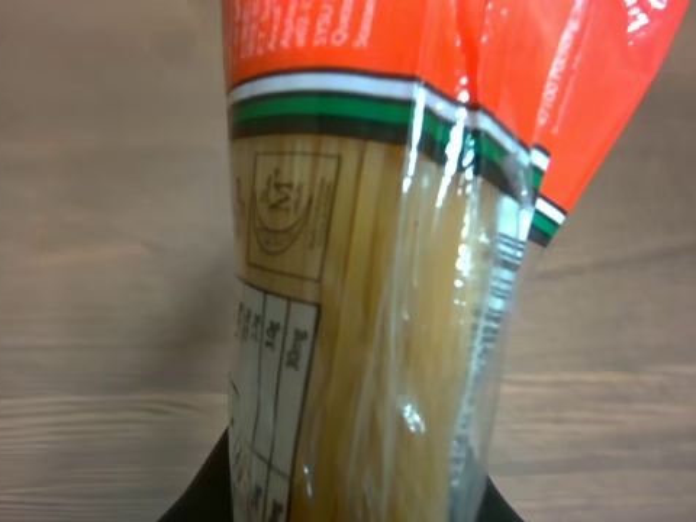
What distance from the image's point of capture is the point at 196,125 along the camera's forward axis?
0.414 meters

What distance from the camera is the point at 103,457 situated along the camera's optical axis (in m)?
0.352

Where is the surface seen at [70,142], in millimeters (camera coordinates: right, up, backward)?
(-239, 102, -393)

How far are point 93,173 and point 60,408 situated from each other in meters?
0.193

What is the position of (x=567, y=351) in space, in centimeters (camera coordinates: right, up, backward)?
(19.6, -8.1, -42.8)

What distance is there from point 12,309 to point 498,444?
41.4cm

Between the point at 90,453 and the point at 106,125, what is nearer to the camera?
the point at 90,453

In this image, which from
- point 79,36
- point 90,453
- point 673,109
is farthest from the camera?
point 673,109

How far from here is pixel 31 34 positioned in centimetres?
40.6

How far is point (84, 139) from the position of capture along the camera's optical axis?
39.6 cm

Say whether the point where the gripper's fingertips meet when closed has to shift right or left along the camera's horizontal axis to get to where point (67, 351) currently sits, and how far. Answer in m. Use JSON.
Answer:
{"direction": "left", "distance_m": 0.218}

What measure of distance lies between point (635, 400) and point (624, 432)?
3.1 centimetres

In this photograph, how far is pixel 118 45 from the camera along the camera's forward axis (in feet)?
1.367

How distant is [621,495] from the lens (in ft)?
1.350

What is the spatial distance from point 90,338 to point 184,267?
9.2 cm

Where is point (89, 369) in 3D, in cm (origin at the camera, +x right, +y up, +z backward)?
(-20.5, -8.5, -36.2)

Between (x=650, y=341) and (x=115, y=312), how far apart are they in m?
0.474

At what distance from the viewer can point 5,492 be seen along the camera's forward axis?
0.337 meters

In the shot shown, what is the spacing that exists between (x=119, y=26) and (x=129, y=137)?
109mm

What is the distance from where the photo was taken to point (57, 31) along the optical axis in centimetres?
41.0

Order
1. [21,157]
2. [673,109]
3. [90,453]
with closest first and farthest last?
[90,453], [21,157], [673,109]

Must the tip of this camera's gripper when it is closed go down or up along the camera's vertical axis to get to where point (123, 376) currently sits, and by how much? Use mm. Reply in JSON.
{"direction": "down", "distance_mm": 58}

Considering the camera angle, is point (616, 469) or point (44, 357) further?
point (616, 469)

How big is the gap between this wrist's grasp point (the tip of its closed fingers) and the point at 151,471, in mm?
326

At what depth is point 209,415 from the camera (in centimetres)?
37.0

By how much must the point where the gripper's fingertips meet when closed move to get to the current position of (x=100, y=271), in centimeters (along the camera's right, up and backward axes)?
(-19.8, 2.5, -28.2)

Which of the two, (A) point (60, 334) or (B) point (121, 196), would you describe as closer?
(A) point (60, 334)
